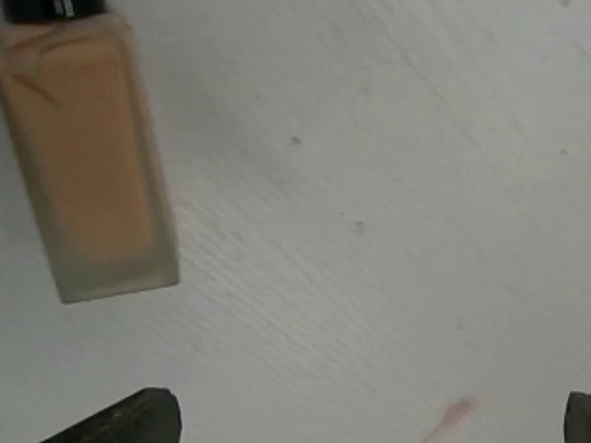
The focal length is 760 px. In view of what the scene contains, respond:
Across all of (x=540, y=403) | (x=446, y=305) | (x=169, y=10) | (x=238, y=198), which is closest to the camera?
(x=169, y=10)

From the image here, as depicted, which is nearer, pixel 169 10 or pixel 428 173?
pixel 169 10

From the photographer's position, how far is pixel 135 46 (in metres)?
0.22

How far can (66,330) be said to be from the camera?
0.24 m

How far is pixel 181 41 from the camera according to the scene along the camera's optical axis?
0.720 feet

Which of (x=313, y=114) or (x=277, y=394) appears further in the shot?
(x=277, y=394)

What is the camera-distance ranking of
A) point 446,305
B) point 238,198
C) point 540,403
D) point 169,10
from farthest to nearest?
point 540,403, point 446,305, point 238,198, point 169,10

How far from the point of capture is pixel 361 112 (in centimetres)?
23.3

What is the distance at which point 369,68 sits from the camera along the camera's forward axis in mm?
229

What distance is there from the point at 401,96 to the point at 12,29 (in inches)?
4.20

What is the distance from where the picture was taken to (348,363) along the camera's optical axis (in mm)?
263

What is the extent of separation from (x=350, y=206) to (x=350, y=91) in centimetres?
3.6

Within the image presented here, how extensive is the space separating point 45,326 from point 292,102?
10.3 centimetres

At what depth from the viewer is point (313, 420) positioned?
0.27 metres

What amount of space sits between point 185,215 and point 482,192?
0.10 m

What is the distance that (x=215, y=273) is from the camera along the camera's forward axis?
0.800 ft

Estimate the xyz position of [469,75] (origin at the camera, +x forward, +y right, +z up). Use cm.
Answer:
(23.4, 5.4, 4.5)

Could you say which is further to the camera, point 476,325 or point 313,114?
point 476,325

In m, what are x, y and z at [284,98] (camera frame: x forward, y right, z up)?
(0.229, -0.002, 0.035)

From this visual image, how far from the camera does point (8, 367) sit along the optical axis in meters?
0.24

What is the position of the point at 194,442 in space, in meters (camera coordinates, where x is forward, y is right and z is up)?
(0.264, -0.035, -0.078)

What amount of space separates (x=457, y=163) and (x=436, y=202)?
0.046 feet
